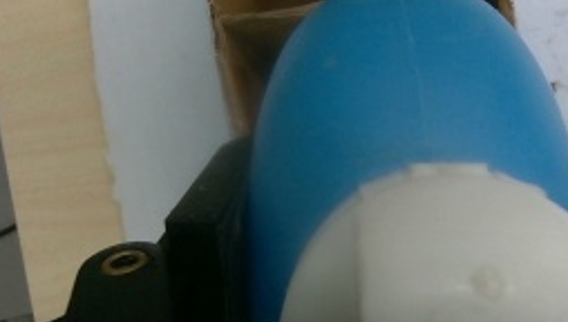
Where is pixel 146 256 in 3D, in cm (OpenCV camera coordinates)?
(-1.9, 1.4, 7.5)

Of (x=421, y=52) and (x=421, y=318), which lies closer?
(x=421, y=318)

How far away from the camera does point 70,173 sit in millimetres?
367

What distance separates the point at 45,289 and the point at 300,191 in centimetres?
35.9

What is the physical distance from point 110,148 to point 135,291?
0.990ft

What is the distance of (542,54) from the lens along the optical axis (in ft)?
0.975

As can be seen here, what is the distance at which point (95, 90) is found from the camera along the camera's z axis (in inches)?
14.15

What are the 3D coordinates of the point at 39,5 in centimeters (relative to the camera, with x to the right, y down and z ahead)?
(-17.2, -11.1, 36.6)

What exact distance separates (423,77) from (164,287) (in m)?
0.048

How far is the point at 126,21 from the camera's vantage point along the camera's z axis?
0.344 metres

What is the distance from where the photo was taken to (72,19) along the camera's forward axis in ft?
1.185

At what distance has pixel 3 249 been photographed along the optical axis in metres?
1.084

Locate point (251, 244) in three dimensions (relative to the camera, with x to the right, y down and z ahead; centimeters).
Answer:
(-0.5, 1.4, 8.3)

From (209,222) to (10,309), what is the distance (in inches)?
46.57

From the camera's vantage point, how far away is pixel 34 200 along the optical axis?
375 millimetres

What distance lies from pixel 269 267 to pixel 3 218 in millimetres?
1154

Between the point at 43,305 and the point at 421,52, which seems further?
the point at 43,305

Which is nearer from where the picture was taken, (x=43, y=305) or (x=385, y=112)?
(x=385, y=112)

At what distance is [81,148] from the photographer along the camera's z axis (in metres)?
0.364

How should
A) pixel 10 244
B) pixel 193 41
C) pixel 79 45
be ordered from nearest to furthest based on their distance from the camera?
1. pixel 193 41
2. pixel 79 45
3. pixel 10 244

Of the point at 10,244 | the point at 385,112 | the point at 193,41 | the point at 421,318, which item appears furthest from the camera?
the point at 10,244

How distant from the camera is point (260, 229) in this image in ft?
0.262

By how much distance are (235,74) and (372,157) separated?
0.108 metres
